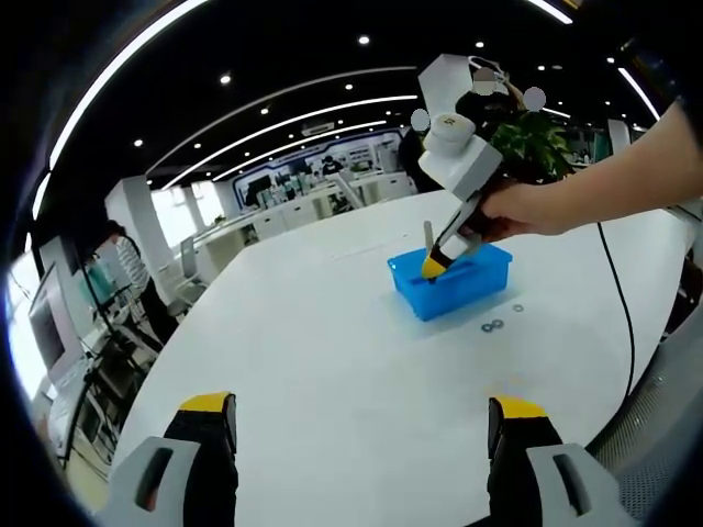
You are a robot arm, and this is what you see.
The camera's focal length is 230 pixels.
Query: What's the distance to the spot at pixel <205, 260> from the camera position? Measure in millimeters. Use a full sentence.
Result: Relative to the camera, the spot at pixel <205, 260> sits at a depth of 2536 millimeters.
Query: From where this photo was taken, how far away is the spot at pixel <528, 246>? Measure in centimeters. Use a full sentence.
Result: From the viewpoint of this photo, the spot at pixel <528, 246> is 40.5 centimeters away.
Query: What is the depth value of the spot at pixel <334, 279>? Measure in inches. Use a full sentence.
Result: The spot at pixel <334, 279> lies at roughly 19.3 inches from the camera.
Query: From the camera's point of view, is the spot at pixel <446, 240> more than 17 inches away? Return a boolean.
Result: false
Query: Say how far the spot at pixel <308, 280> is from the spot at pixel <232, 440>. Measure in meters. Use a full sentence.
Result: Between the spot at pixel <308, 280> and the spot at pixel <232, 440>, the distance is 0.463 meters.
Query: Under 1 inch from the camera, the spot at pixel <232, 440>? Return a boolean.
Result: false
